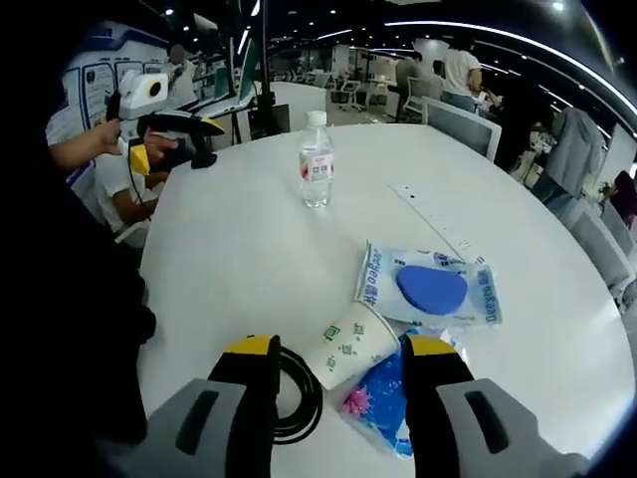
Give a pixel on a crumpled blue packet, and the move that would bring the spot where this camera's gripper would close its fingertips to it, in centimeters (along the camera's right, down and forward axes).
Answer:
(383, 404), offset (3.7, 10.7, 3.5)

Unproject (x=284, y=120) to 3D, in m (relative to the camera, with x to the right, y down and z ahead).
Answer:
(-0.507, -1.199, 1.783)

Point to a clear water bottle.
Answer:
[317,172]

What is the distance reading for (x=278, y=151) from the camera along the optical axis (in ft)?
1.913

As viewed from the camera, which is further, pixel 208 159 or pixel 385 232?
pixel 208 159

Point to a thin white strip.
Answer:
[430, 212]

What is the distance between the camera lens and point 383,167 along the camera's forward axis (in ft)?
1.732

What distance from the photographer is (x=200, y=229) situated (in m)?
0.358

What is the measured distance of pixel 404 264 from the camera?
309 mm

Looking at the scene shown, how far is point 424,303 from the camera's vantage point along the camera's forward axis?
258mm

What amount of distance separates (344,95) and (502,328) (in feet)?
16.423

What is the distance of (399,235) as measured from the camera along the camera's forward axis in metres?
0.361

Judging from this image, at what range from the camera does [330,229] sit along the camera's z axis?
0.367 meters

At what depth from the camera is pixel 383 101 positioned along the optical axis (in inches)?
147.19

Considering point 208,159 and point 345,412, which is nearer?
point 345,412

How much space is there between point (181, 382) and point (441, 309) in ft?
1.204

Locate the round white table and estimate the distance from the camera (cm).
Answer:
(228, 249), 32.9 cm

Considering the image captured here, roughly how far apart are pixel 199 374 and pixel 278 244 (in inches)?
9.41

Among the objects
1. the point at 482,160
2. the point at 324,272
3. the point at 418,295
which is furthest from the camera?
the point at 482,160

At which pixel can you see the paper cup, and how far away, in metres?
[351, 344], 0.178 metres

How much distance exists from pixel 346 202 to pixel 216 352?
0.349m

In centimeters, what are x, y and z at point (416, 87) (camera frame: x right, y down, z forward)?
(112.6, -217.8, 219.9)

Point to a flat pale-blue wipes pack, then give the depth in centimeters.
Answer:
(430, 291), 27.1 centimeters
